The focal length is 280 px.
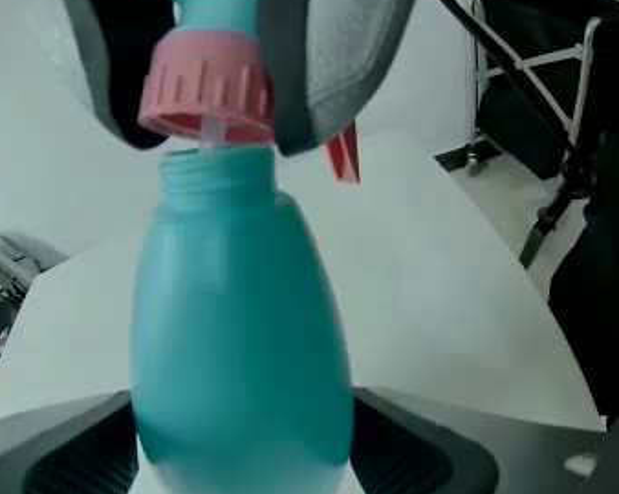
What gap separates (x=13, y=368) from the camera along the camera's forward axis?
277mm

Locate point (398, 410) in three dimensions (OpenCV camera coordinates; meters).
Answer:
(0.024, 0.042, 0.066)

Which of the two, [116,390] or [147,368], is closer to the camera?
[147,368]

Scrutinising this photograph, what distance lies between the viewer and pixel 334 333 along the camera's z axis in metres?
0.065

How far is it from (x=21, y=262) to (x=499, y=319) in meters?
1.971

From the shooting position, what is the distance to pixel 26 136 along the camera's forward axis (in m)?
0.728

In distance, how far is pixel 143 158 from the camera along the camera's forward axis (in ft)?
3.222

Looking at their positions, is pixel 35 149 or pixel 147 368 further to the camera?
pixel 35 149

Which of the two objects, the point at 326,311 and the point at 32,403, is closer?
the point at 326,311

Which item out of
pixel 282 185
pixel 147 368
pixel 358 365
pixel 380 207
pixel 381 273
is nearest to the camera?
pixel 147 368

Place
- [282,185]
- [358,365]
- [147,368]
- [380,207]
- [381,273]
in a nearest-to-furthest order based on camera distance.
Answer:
[147,368], [358,365], [381,273], [380,207], [282,185]

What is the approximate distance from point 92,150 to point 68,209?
0.392 meters

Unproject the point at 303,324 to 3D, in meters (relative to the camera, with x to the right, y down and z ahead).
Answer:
(-0.001, 0.017, 0.058)

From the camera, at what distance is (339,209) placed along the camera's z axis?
31.3 centimetres

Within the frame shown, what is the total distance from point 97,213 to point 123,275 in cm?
108.4

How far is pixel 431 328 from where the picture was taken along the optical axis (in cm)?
20.9

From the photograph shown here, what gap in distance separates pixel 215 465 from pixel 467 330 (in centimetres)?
20.5

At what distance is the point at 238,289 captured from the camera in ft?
0.171

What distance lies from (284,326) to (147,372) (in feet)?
0.116

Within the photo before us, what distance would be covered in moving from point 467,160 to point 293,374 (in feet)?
5.014

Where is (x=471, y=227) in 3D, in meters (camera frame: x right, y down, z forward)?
(0.153, -0.019, 0.255)

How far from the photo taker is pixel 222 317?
5.1cm

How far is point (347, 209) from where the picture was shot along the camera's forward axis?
0.310 m
